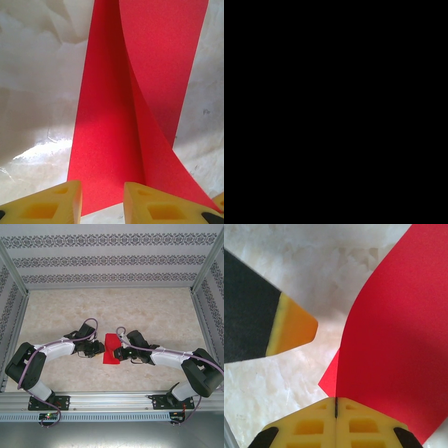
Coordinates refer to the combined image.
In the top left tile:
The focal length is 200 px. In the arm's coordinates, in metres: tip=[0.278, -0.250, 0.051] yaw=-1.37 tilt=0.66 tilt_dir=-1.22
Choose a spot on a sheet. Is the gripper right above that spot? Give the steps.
Sheet: pixel (156, 58)
Going straight down, the gripper lands at: (65, 156)
Error right in the picture ≈ 0.072 m
Error up in the picture ≈ 0.054 m
Picture right, in the arm's axes = (cos(yaw), sin(yaw)) = (cos(-1.37), sin(-1.37)) = (0.199, -0.980)
Picture up, in the arm's axes = (-sin(yaw), cos(yaw)) = (0.980, 0.199)
Move = error right * picture right + error up * picture up = 0.072 * (0.199, -0.980) + 0.054 * (0.980, 0.199) = (0.067, -0.060) m
Goal = tip + move = (0.278, -0.250) + (0.067, -0.060) = (0.345, -0.310) m
Length of the move = sqrt(0.067^2 + (-0.060)^2) = 0.090 m
Lined up (within 0.02 m)? 0.090 >= 0.02, so no
